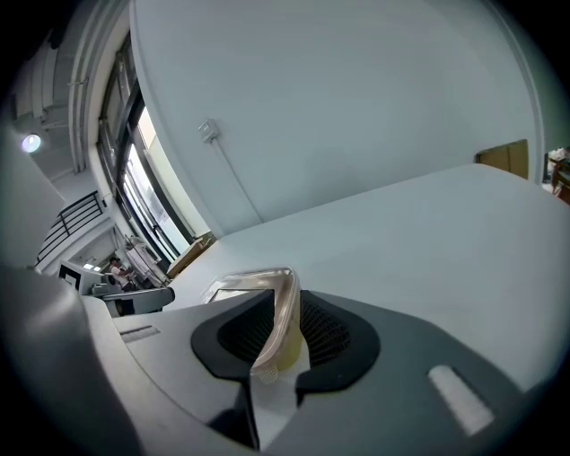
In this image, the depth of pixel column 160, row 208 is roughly 1.455 meters.
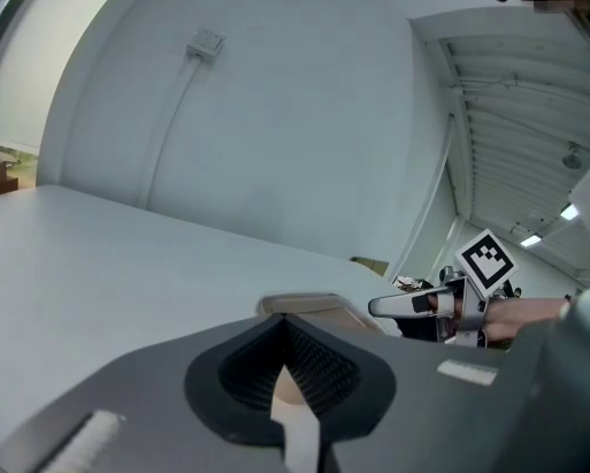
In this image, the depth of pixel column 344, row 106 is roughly 0.614 meters.
